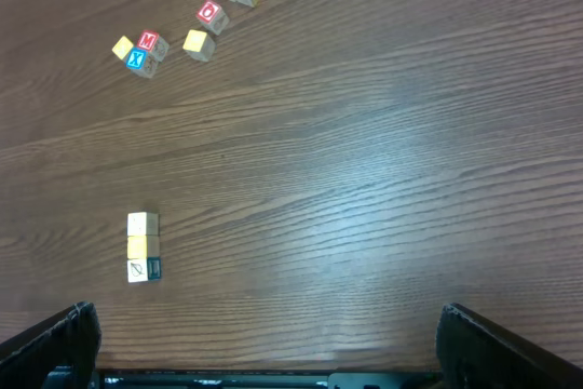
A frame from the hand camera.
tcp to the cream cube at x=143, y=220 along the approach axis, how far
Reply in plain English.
The cream cube at x=143, y=220 lies ahead of the gripper tips, along the gripper axis, by 0.342 m.
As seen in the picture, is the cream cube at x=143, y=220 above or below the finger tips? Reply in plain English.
The cream cube at x=143, y=220 appears above the finger tips in the picture.
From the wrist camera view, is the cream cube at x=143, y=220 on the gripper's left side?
yep
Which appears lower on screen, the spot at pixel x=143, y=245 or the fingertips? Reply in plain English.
In the camera image, the fingertips appear lower than the spot at pixel x=143, y=245.
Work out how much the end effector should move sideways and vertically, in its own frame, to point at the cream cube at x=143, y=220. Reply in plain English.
The sideways and vertical offset from the gripper's axis to the cream cube at x=143, y=220 is 0.168 m left and 0.159 m down.
